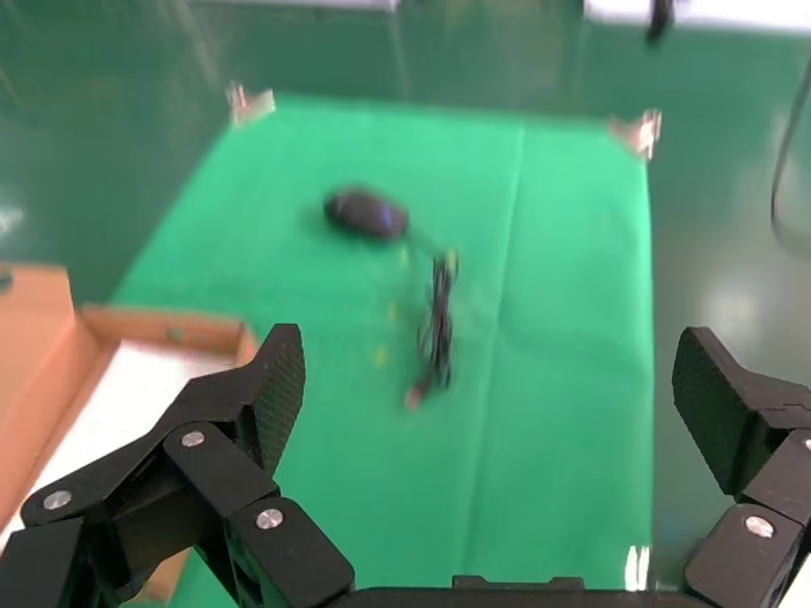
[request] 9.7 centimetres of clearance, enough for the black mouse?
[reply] yes
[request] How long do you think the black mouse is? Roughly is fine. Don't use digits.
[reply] ten centimetres
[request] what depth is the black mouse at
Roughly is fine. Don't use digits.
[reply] sixty-six centimetres
